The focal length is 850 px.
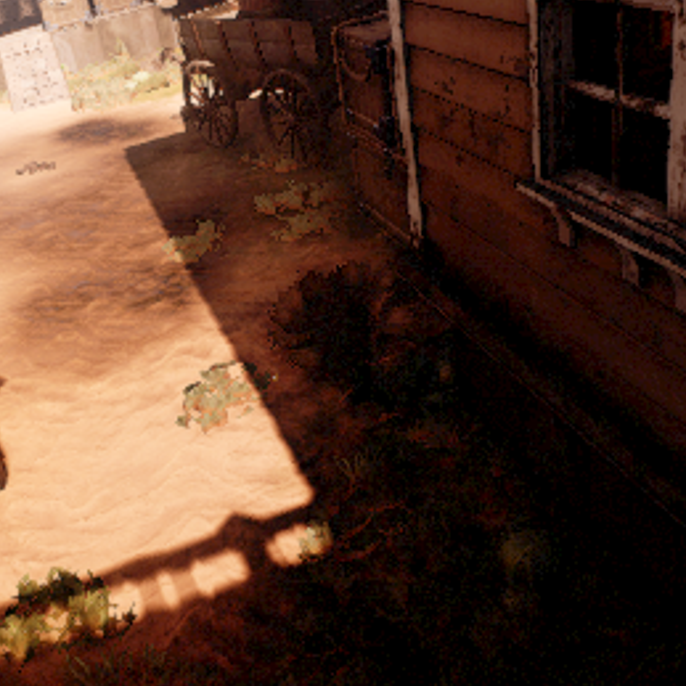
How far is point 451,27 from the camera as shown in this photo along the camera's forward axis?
388 cm

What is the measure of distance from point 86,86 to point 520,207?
45.4 ft

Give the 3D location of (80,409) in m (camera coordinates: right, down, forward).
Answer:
(-1.95, 0.49, 6.02)

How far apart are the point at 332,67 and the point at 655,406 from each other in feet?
22.4

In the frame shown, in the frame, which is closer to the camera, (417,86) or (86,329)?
(417,86)

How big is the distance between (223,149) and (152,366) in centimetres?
522

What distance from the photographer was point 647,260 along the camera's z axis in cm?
311

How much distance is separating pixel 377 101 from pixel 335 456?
3593 millimetres

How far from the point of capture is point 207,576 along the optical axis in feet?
14.7

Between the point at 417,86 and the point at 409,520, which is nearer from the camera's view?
the point at 417,86

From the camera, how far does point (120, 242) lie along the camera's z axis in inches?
343

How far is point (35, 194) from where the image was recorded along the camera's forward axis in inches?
415

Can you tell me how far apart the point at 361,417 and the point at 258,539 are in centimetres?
120

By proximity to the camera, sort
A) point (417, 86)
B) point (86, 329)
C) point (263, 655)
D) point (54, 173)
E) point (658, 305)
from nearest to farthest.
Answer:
1. point (658, 305)
2. point (263, 655)
3. point (417, 86)
4. point (86, 329)
5. point (54, 173)

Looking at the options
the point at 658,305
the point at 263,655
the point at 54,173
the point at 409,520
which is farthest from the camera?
the point at 54,173

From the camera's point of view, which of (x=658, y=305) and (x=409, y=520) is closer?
(x=658, y=305)

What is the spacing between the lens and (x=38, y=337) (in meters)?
7.11

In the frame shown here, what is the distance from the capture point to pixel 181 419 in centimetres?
569

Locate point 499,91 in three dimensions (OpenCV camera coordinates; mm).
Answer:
(626, -1058, 3679)

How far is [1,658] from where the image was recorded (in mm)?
4123

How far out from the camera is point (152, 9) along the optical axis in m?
17.0

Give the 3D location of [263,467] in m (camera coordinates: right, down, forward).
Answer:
(-0.52, 0.77, 5.24)

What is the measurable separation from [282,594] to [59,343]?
11.9 ft
